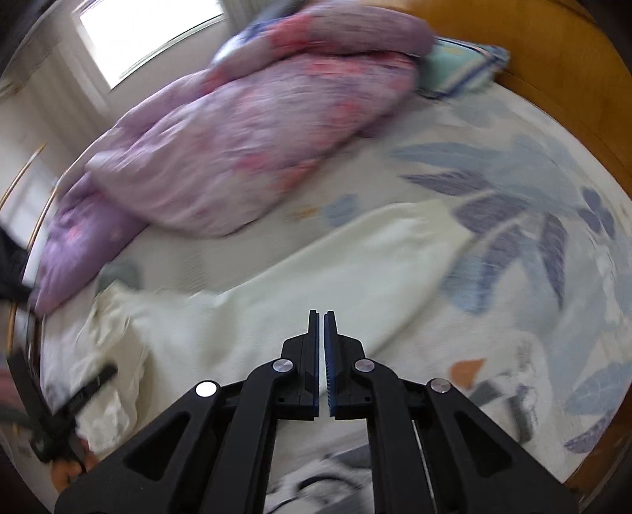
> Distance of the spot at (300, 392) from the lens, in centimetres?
approx. 7.2 cm
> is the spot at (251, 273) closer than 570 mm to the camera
yes
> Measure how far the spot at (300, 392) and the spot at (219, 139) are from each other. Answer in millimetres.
approx. 558 mm
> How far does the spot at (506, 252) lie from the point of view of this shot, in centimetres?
approx. 32.6 cm
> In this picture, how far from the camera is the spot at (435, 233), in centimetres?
approx. 36.7 cm
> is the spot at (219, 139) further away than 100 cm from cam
no
